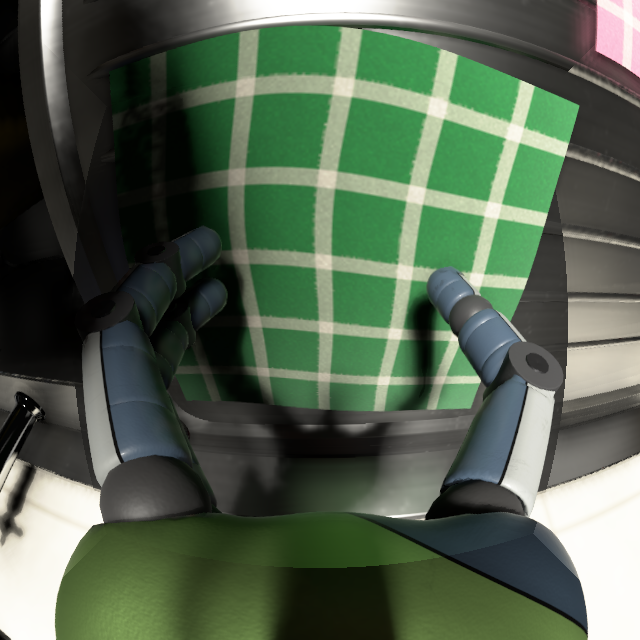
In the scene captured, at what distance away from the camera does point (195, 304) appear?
0.115 metres

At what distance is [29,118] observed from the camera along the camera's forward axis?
90 millimetres

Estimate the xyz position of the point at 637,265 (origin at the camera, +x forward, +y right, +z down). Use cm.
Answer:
(14.1, 22.7, -3.9)

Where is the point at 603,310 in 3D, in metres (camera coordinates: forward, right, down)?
(0.166, 0.209, -0.007)

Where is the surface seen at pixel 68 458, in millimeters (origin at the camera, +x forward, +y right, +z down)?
(241, -271, 150)

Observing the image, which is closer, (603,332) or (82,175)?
(82,175)

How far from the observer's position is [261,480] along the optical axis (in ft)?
0.795

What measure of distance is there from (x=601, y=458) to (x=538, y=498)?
0.301ft

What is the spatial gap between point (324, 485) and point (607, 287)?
0.875 feet

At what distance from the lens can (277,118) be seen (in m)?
0.109

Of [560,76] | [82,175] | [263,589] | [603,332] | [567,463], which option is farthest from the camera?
[567,463]

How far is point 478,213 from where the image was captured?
13.1 centimetres

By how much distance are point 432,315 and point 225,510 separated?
218 mm

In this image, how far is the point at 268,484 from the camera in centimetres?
23.9

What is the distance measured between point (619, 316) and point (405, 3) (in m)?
0.254

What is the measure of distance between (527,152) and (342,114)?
8.7 cm

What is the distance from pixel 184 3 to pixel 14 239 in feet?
2.154

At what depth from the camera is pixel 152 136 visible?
11.0cm

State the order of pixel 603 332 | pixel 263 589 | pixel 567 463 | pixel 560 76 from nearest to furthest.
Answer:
pixel 263 589
pixel 560 76
pixel 603 332
pixel 567 463

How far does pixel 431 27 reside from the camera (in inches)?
3.22

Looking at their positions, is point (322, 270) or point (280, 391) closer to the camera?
point (322, 270)

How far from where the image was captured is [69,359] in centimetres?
24.1
